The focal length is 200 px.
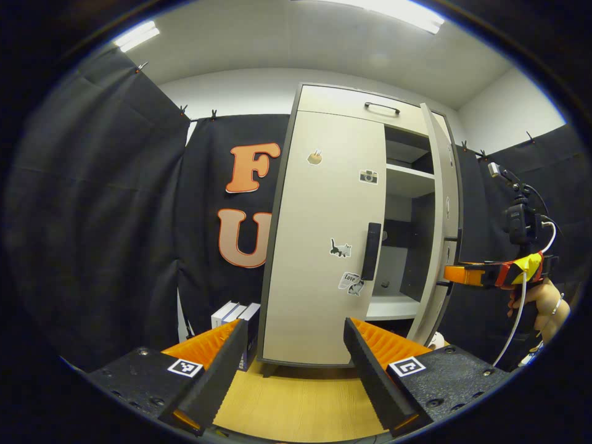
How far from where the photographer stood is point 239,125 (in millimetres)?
1036

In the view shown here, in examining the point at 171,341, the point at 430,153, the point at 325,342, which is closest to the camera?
the point at 325,342

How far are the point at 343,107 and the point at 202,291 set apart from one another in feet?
4.079

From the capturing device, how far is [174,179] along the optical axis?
964 millimetres

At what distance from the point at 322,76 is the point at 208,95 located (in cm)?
85.2

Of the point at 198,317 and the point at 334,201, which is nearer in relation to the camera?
the point at 334,201

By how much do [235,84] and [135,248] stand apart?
139.5 cm

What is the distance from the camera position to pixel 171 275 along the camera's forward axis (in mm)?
963

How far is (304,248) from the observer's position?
463mm

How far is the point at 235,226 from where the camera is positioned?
99.8cm

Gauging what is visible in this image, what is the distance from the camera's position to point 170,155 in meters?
0.880

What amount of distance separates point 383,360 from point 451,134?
0.749 metres

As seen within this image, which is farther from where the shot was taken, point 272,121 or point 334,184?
point 272,121

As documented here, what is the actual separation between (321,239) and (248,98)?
48.20 inches

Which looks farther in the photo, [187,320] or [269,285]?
[187,320]

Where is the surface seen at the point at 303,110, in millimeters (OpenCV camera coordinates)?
(20, -369, 492)

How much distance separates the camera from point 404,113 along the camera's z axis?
480mm

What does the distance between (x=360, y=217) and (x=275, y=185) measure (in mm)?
621

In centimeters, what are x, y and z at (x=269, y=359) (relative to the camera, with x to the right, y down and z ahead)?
(-8.2, 46.2, 44.9)

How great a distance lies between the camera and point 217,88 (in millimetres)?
1071

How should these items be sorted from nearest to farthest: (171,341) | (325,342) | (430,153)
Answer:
(325,342) → (430,153) → (171,341)

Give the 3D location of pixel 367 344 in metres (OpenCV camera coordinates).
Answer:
(0.044, 0.086, 0.094)

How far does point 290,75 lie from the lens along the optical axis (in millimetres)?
1065
